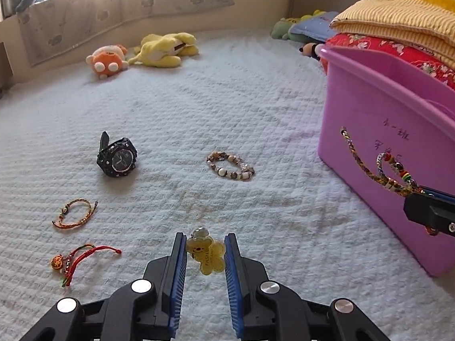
Operator: Which half, top or bottom, does the chunky black sport watch occupy after the frame is given a three-quarter turn anticlockwise?
Robot: top
Operator: Because of the chunky black sport watch, which side of the frame is the safe lane, right or left?
Robot: right
